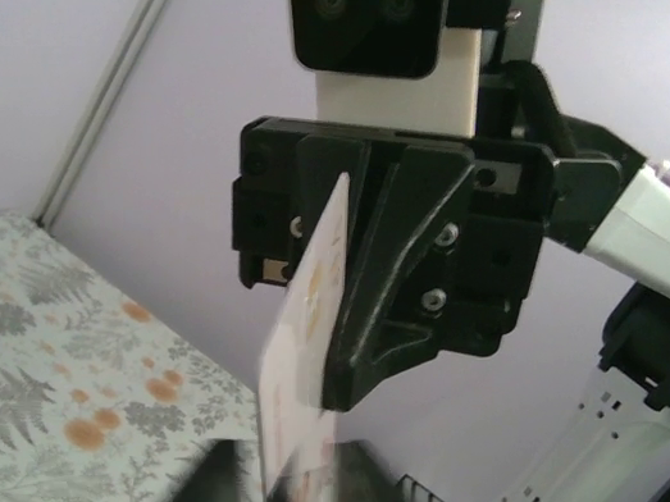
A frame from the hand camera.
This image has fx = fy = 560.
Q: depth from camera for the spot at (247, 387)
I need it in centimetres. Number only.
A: 87.8
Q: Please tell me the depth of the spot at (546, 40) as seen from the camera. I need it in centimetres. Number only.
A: 74.2
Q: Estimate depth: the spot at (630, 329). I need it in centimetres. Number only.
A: 45.4
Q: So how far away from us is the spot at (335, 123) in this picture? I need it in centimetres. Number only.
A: 18.0
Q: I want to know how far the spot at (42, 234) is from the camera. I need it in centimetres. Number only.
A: 82.3
